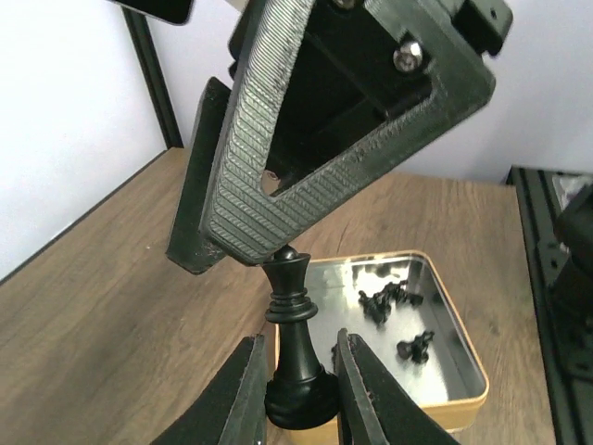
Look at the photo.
(1) If I'm looking through this camera, how far away is the spot at pixel column 388, row 330?
Solution: Around 0.412 m.
(2) From the viewpoint of this shot, is the spot at pixel column 14, row 159 under 0.95 m away? Yes or no?
Solution: yes
(3) Please report the distance between the lens and the spot at pixel column 123, row 41.
Solution: Roughly 0.705 m.
(4) So which is further, the spot at pixel column 162, row 425 or the spot at pixel column 165, row 44?
Solution: the spot at pixel column 165, row 44
(5) what depth is the spot at pixel column 369, row 428 at
Solution: Around 0.057 m.
(6) What's the depth of the spot at pixel column 440, row 231 in this frame?
Solution: The camera is 0.538 m from the spot at pixel column 440, row 231.
(7) What is the true 3D distance from the spot at pixel column 165, row 44 to the spot at pixel column 440, row 231?
Solution: Estimated: 0.648 m.
